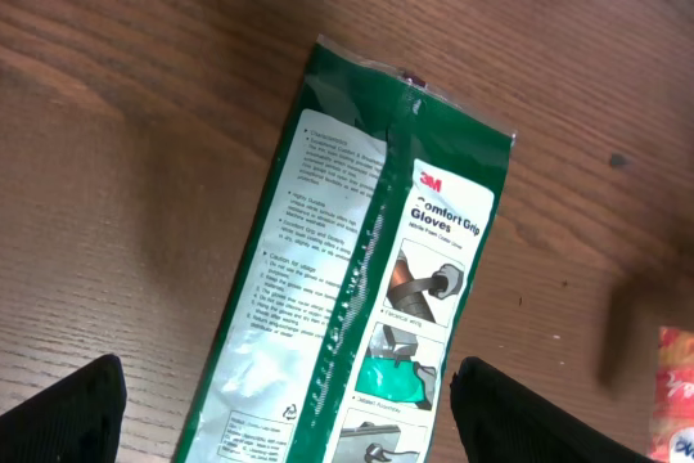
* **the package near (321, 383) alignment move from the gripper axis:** 1.9 centimeters right, 9.4 centimeters down.
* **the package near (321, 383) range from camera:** 21.6 centimeters.
